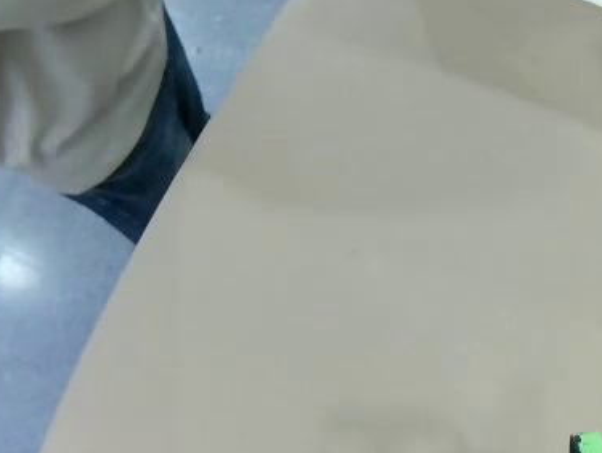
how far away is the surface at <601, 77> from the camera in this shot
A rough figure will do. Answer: about 0.50 m
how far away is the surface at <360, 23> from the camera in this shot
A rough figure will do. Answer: about 0.57 m
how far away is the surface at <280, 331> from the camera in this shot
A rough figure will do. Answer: about 0.46 m
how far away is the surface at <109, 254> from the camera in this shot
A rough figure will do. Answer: about 1.60 m
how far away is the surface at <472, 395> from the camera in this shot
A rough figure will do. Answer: about 0.41 m
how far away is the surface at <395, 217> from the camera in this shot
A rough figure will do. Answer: about 0.48 m
